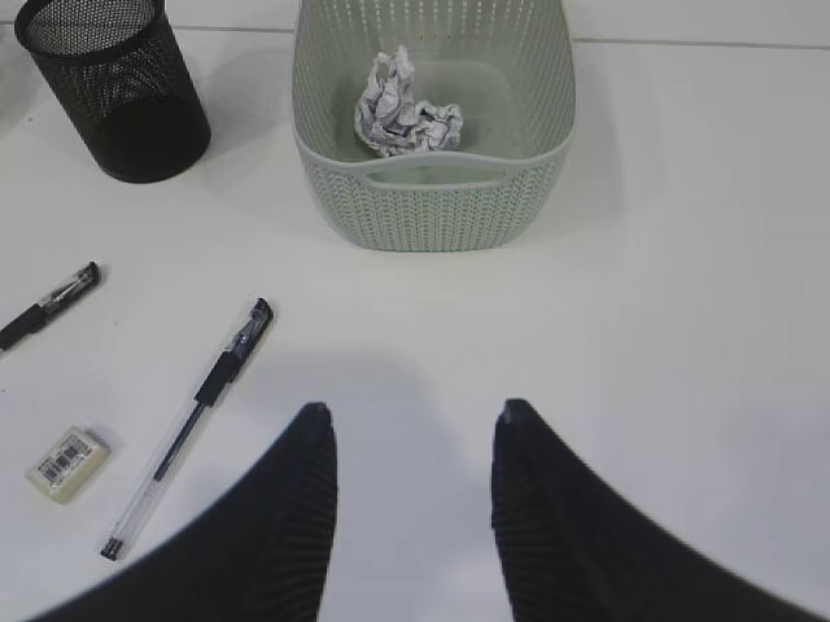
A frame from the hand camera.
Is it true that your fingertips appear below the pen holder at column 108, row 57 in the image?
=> Yes.
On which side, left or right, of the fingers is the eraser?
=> That's left.
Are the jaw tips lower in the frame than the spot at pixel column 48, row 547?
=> No.
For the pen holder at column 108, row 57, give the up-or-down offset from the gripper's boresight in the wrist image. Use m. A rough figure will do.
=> 0.04 metres up in the tool frame.
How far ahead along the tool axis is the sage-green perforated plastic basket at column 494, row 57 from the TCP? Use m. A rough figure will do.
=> 0.40 metres in the pointing direction.
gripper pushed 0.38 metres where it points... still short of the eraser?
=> No
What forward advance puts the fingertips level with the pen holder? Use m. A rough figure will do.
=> Around 0.28 metres to go.
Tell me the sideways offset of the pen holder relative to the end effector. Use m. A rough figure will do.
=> Just about 0.16 metres to the left.
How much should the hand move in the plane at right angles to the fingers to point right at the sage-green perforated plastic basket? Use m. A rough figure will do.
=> Roughly 0.07 metres to the right and 0.03 metres up.
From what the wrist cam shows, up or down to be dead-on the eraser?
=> Go down.
